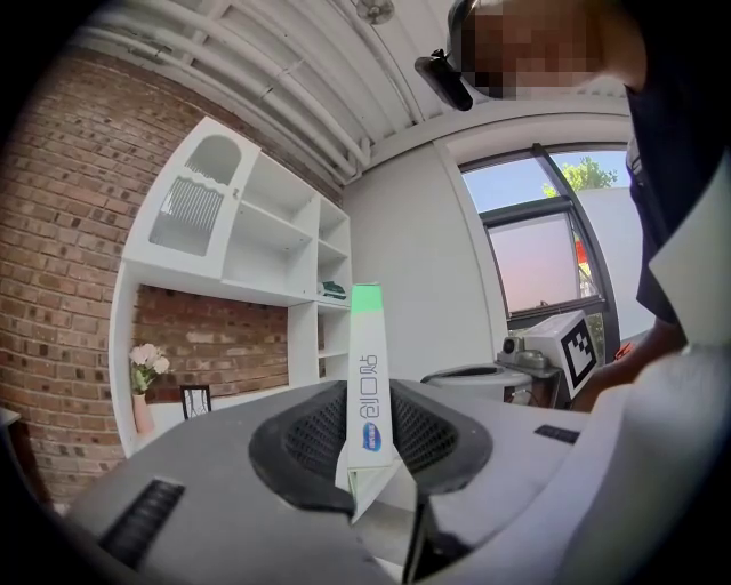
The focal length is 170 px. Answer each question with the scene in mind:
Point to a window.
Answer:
(536, 246)

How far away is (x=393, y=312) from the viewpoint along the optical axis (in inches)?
45.72

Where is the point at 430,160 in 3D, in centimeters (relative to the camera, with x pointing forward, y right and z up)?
(128.5, 56.8, 118.9)

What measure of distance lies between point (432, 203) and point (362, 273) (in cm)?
77.1

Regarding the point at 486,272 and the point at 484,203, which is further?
the point at 484,203

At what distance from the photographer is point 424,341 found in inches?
40.22

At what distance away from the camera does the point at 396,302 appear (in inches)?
45.87

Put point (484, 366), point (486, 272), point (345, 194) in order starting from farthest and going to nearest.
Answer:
point (345, 194) > point (486, 272) > point (484, 366)

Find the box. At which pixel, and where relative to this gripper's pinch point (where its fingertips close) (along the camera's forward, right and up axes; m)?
(368,377), offset (-0.015, -0.007, 0.003)

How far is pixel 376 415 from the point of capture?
82 mm

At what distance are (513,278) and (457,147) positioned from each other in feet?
4.27

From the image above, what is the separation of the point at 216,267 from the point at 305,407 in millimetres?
590

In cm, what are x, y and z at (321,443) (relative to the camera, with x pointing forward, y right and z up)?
(6.7, -2.2, -7.5)

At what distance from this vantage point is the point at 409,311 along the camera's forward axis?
1.11m

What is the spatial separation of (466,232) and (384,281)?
2.185 ft

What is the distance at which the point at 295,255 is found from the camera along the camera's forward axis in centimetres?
92.1

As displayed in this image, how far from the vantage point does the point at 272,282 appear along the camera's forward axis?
2.839ft

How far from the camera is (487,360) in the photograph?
821 mm

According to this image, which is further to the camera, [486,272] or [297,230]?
[486,272]
